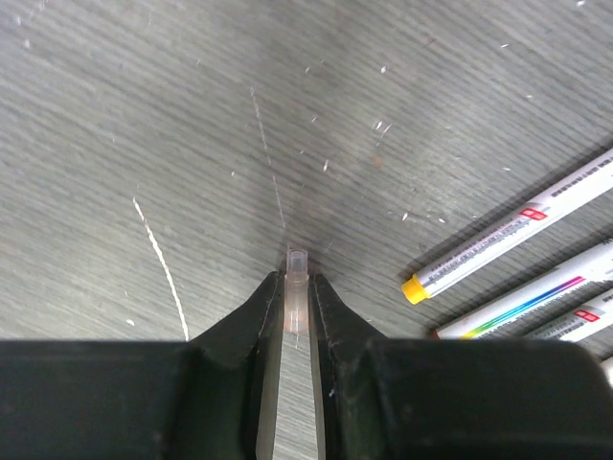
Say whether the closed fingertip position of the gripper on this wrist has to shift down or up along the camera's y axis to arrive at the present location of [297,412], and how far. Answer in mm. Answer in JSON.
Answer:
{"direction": "down", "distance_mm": 71}

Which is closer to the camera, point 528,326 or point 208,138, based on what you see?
point 208,138

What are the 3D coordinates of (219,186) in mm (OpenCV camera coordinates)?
(-30, -17, 137)

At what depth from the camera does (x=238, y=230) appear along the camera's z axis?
145mm

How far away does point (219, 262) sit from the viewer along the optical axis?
0.151 metres

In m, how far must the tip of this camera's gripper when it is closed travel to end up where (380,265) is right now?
0.034

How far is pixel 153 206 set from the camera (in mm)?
143

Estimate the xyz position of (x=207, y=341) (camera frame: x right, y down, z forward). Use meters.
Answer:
(-0.020, 0.022, 0.079)

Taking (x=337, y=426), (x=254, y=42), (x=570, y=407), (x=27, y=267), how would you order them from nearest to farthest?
(x=570, y=407), (x=337, y=426), (x=254, y=42), (x=27, y=267)

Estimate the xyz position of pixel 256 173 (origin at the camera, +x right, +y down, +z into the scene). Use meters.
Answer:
(-0.016, -0.021, 0.134)

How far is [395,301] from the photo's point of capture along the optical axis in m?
0.154

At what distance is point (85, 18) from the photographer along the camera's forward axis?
0.116m

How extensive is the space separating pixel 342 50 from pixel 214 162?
2.22 inches

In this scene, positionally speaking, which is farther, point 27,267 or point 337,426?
point 27,267

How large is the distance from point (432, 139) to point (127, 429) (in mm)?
120

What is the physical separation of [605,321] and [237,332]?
0.462 feet

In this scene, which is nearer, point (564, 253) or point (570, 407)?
point (570, 407)

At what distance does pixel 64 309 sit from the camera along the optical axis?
16.9 centimetres

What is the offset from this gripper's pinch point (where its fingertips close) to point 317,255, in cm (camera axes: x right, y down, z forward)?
(0.8, -1.0, -0.3)

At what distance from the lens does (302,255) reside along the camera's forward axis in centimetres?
14.5

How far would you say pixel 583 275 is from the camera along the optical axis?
13.2cm

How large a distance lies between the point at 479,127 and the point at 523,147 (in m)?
0.017

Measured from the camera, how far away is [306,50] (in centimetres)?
11.5

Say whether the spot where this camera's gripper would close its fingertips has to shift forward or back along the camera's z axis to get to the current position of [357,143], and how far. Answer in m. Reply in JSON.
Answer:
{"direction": "back", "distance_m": 0.023}

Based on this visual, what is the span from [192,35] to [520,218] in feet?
0.400

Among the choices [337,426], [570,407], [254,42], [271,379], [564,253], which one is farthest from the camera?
[564,253]

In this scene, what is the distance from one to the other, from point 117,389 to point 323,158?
108 millimetres
